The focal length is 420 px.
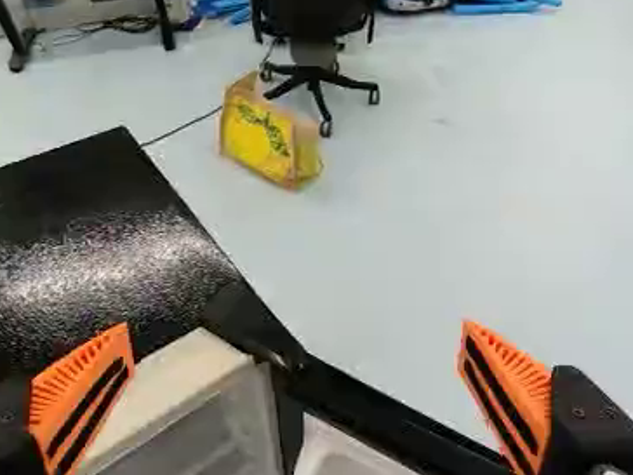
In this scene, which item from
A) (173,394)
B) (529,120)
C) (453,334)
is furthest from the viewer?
(529,120)

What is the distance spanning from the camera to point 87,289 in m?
0.371

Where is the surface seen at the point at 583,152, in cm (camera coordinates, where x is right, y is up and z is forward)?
(118.9, 37.8, 191.0)

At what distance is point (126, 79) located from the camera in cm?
224.9

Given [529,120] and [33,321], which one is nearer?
[33,321]

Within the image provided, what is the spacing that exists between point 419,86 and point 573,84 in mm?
830

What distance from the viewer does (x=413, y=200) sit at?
166.9 cm

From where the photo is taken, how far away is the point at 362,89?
2.044 meters

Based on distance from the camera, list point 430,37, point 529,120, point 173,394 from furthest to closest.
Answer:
point 430,37 > point 529,120 > point 173,394

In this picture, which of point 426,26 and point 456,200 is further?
point 426,26

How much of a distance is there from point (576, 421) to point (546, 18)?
356.4 cm

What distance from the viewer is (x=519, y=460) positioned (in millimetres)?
138

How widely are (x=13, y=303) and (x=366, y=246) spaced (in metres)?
1.222

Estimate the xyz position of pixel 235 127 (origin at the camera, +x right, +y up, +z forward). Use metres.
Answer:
(-0.331, 0.443, 1.684)

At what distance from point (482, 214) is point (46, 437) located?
167.5 centimetres

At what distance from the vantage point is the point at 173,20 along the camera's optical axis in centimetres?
256.0

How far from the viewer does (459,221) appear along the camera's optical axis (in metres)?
1.596

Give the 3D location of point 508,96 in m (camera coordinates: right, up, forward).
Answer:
(1.001, 0.733, 2.226)

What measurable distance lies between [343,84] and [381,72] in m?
0.489

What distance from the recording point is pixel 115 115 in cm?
201.0

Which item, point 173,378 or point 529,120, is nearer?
point 173,378

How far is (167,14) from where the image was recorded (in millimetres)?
2440

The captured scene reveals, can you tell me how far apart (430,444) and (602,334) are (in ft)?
4.139
